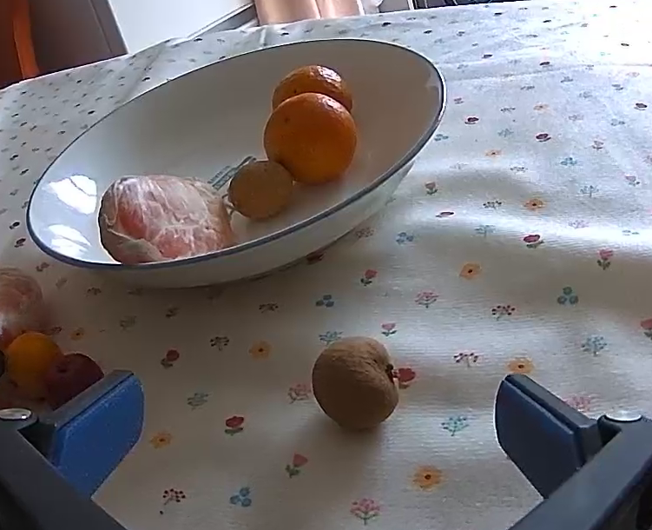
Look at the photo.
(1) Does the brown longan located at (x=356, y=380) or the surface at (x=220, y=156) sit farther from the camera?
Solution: surface at (x=220, y=156)
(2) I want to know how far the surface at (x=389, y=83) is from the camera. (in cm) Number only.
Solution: 31.8
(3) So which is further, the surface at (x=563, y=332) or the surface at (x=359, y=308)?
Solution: surface at (x=359, y=308)
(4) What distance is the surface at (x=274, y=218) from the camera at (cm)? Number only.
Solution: 29.1
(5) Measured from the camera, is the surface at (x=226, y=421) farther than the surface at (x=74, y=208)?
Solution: No.
